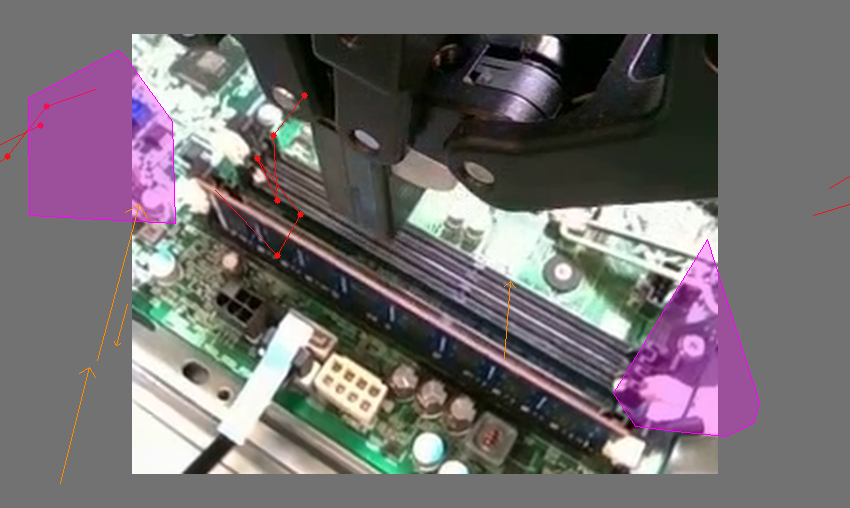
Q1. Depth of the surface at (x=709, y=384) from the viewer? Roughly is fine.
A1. 9 inches

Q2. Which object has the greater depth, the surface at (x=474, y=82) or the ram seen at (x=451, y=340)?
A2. the ram seen at (x=451, y=340)

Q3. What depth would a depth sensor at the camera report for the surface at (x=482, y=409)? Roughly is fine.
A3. 9 inches

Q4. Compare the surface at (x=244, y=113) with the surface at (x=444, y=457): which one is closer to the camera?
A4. the surface at (x=444, y=457)

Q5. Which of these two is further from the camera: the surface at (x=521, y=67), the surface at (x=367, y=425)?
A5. the surface at (x=367, y=425)

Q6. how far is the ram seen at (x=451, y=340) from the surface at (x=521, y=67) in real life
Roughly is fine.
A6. 4 inches

